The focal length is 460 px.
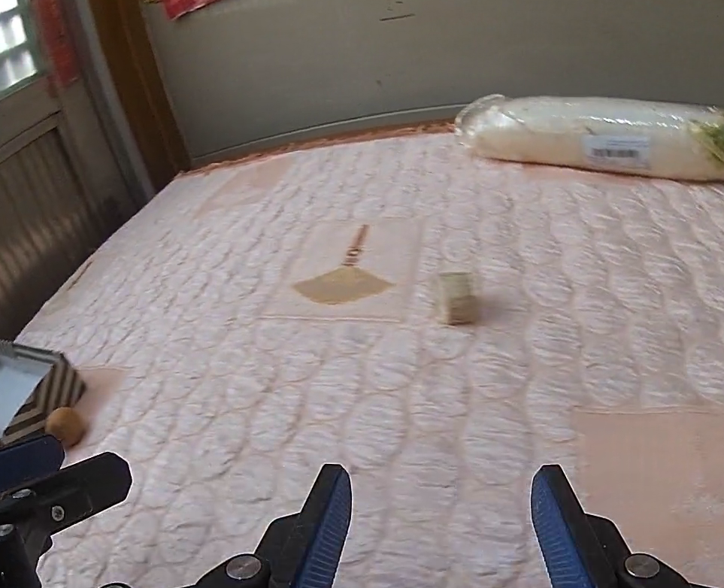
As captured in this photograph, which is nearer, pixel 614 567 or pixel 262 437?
pixel 614 567

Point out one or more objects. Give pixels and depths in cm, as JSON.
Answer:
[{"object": "pale chunk", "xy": [456, 297], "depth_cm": 24.3}]

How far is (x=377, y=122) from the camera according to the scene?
2.408ft

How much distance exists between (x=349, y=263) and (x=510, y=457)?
0.200 metres

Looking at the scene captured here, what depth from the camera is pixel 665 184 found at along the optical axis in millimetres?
335

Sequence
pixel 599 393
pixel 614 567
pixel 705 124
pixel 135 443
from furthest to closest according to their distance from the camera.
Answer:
1. pixel 705 124
2. pixel 135 443
3. pixel 599 393
4. pixel 614 567

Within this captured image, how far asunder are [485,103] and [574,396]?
1.050ft

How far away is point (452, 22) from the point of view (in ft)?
1.997

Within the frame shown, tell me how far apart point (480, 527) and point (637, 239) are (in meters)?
0.234

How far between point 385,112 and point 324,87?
0.113m

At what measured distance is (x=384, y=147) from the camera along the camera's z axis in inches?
21.52

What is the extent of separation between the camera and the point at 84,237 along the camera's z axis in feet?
2.291

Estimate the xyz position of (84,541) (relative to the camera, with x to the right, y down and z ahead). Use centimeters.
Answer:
(-16.1, 12.6, 19.7)

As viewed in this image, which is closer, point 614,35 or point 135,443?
point 135,443

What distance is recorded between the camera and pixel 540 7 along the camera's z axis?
0.550 metres

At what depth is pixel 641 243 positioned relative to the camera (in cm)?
27.9

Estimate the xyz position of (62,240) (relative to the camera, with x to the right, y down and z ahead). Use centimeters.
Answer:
(-50.3, -10.7, 65.7)

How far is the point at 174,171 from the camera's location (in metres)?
0.850
